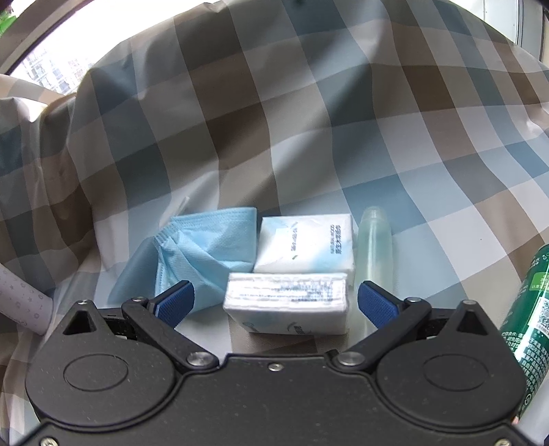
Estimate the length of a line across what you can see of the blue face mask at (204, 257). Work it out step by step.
True span ~ 7.2 cm
Edge pixels: (204, 212), (206, 307)
Span in pixels = sqrt((206 - 204)**2 + (307 - 212)**2) = 95 px
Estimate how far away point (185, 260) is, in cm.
17.6
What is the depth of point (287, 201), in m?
0.231
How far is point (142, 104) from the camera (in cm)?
23.1
